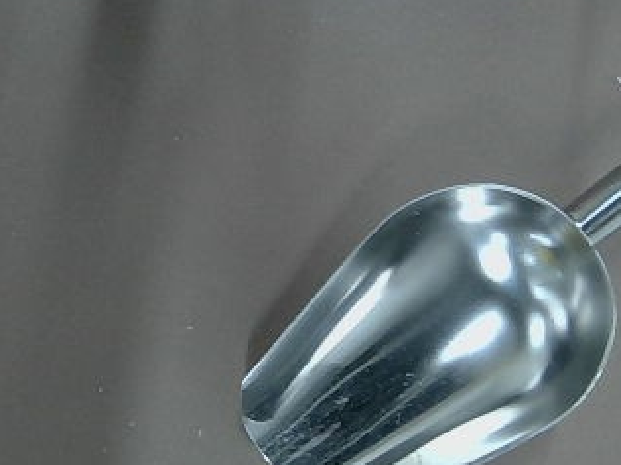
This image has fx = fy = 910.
If I'm looking through this camera, how far away is the spot at pixel (582, 188)?
The z-distance from the camera to the spot at pixel (582, 188) is 381 mm.
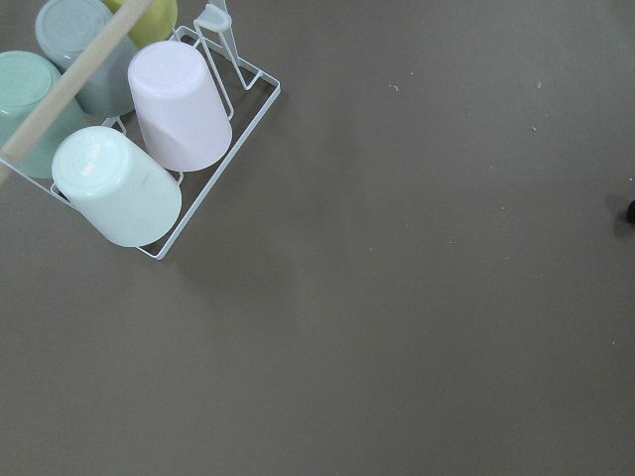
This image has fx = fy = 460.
If I'm looking through this camera, how far away is the spot at pixel (223, 55)?
The z-distance from the camera to the spot at pixel (223, 55) is 513 mm.
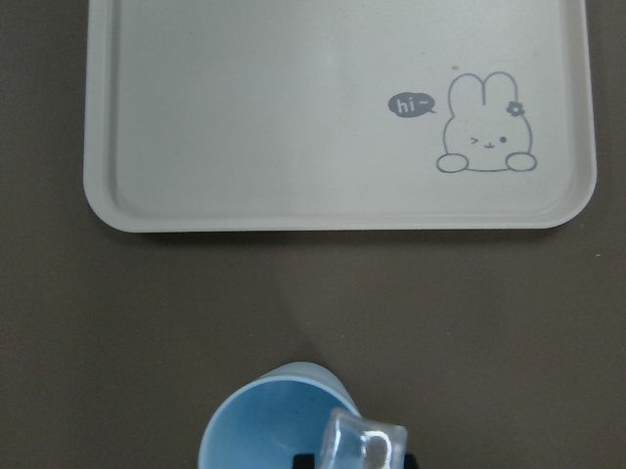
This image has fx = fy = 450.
If I'm looking through this camera, how far away is the spot at pixel (201, 400)?
The z-distance from the camera to the spot at pixel (201, 400) is 278 mm.
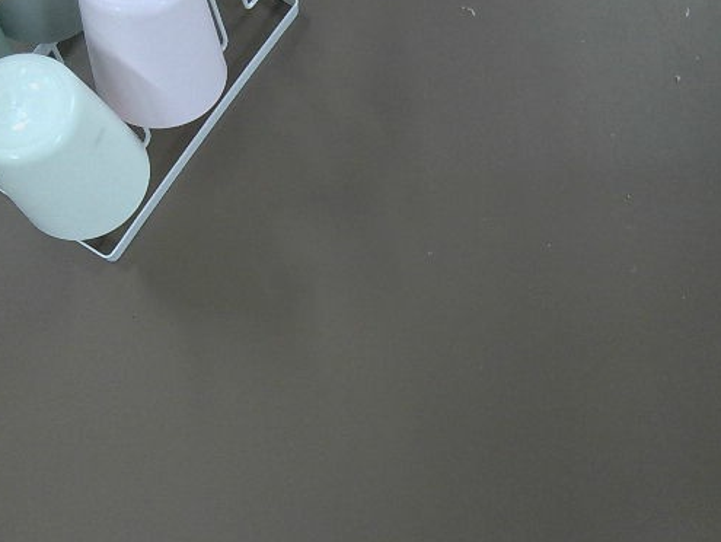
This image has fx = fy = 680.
If I'm looking through this camera, how far away is the spot at pixel (372, 117)?
The z-distance from the camera to the spot at pixel (372, 117) is 485 mm.
